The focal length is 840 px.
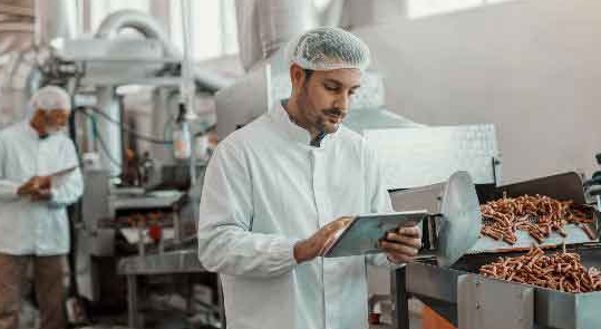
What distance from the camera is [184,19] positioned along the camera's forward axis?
4708 mm

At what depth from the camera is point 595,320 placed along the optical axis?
6.19ft

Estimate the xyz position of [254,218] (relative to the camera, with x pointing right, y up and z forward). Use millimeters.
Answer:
(-112, -132, 2057)

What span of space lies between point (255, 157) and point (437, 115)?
11.5 ft

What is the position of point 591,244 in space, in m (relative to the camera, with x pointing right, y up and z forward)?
(0.93, -0.26, 2.67)

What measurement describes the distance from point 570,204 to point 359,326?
1.00 m

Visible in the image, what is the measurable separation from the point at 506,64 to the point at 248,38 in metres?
1.51

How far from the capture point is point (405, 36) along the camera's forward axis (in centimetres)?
569

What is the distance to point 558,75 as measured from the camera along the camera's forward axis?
14.6ft

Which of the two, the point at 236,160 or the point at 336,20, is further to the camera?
the point at 336,20

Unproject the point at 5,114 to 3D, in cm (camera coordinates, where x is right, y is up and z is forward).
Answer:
(-263, 45, 745)

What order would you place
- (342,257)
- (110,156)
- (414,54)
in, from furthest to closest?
(110,156)
(414,54)
(342,257)

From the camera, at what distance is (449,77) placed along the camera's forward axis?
5292 mm

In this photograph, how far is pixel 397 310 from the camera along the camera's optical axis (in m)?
2.57

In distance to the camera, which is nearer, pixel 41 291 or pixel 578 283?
pixel 578 283

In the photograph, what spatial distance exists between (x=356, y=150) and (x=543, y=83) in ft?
8.86

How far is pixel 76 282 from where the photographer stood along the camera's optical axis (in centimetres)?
536

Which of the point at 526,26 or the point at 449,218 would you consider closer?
the point at 449,218

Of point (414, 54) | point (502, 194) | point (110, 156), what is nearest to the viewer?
point (502, 194)

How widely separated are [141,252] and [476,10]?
8.07 feet

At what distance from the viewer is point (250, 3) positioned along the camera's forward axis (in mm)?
4426

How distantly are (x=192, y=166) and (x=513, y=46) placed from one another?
6.41ft

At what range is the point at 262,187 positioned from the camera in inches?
80.4
